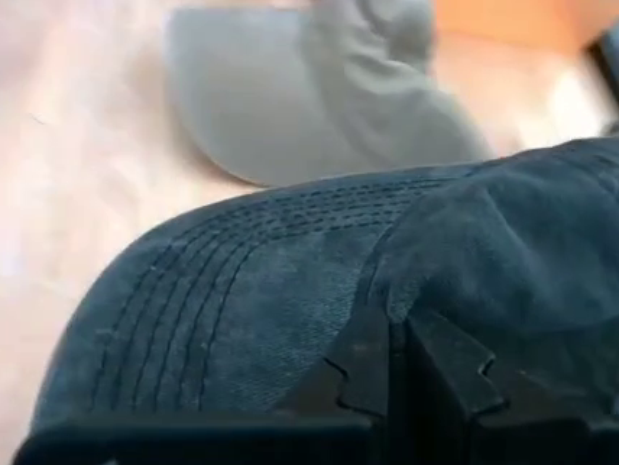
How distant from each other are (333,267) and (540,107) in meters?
0.330

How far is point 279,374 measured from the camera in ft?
0.348

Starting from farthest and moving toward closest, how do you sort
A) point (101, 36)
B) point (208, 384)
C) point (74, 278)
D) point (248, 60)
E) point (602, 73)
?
1. point (602, 73)
2. point (101, 36)
3. point (248, 60)
4. point (74, 278)
5. point (208, 384)

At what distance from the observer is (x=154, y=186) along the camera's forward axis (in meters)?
0.263

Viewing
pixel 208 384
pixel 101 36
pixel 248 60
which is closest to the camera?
pixel 208 384

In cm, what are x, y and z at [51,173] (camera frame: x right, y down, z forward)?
(-13.3, -3.1, 25.4)

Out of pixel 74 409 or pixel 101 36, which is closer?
pixel 74 409

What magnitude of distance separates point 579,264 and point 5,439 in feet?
0.713

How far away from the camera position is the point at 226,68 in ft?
0.860

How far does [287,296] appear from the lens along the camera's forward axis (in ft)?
0.383

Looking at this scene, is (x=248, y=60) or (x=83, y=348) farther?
(x=248, y=60)

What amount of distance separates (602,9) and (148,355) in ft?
1.454

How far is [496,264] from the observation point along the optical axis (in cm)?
10.8

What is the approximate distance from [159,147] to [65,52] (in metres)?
0.088

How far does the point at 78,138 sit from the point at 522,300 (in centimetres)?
24.7

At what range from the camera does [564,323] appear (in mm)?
119

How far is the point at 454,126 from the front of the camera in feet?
0.865

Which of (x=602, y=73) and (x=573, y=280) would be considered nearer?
(x=573, y=280)

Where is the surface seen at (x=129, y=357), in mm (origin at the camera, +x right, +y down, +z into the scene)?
(-41, 28, 110)

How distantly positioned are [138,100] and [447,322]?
0.255m

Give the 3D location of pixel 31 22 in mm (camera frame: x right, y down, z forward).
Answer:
(-170, -129, 303)

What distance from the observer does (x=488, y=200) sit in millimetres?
117

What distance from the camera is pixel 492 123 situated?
13.74 inches
